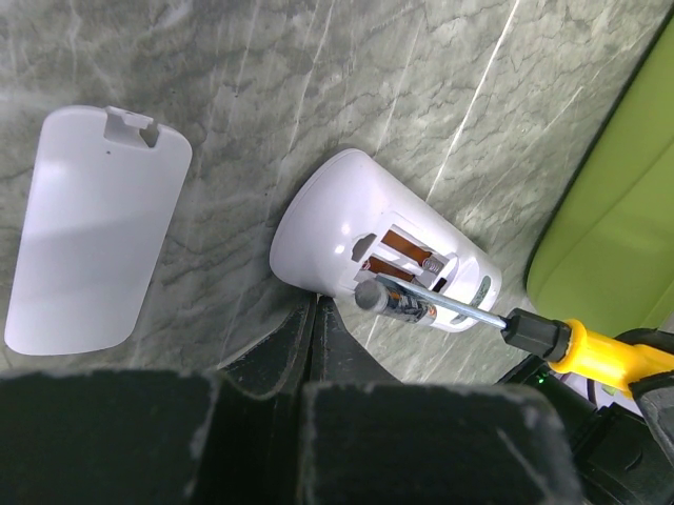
### What's the camera depth reading for the spot at column 249, row 360? I need it in mm.
86 millimeters

### Work out how far the spot at column 630, row 198 is from the camera's viewpoint. I need it in mm.
218 millimeters

### I need the actual distance from the spot at column 336, row 293 to the spot at column 249, row 46, not the on-screen one. I need it in mm.
74 millimeters

### Q: distance between the spot at column 630, row 198 and the spot at column 655, row 91? I need it in mm.
59 millimeters

### How much farther off is the spot at column 655, row 91 than the spot at column 230, row 425? I need it in mm.
178 millimeters

